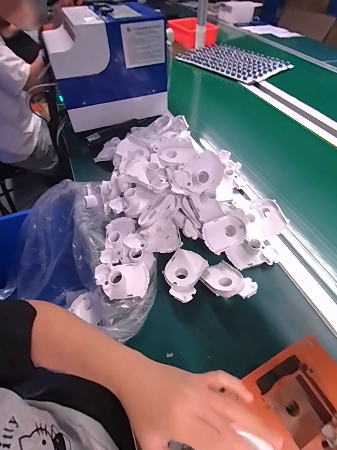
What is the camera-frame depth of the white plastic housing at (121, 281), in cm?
44.0
